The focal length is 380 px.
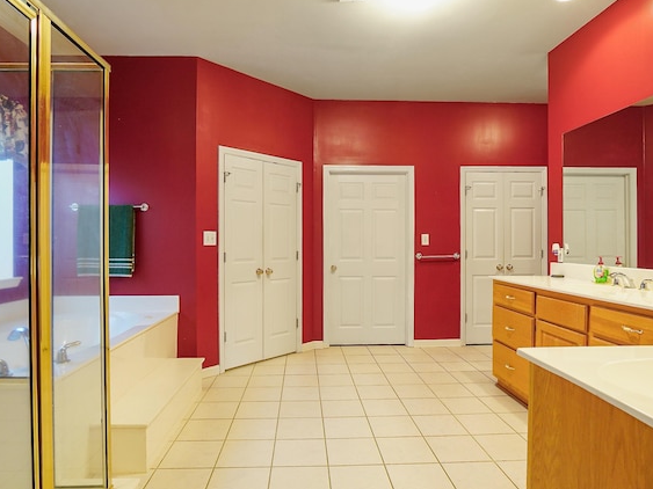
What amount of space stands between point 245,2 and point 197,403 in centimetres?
272

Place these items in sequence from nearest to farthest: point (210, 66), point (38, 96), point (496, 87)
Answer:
1. point (38, 96)
2. point (210, 66)
3. point (496, 87)

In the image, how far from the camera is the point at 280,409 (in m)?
2.55

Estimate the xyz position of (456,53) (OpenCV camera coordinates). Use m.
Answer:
(1.06, -1.56, 3.08)

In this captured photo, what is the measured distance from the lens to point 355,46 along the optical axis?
297 centimetres

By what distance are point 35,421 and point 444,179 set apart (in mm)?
3869

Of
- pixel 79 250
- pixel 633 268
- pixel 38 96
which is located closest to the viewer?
pixel 38 96

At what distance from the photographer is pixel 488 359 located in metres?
3.64

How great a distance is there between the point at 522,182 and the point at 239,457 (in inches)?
150

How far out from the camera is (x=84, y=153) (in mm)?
1645

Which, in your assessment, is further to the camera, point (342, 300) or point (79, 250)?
point (342, 300)

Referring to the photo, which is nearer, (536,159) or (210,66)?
(210,66)

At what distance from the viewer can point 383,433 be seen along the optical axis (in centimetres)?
222

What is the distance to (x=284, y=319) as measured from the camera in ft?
12.3

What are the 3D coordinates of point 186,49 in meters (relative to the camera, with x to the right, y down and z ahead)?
(-1.11, -1.55, 2.95)

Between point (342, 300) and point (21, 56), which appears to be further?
point (342, 300)

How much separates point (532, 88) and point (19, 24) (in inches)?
160

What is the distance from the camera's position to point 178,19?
2551mm

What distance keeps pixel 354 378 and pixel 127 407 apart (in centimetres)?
175

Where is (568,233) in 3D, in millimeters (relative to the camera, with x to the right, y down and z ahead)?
(1782, -81, 2791)

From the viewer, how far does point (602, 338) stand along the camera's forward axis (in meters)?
1.92

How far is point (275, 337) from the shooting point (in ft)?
12.1

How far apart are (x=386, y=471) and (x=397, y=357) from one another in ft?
6.23
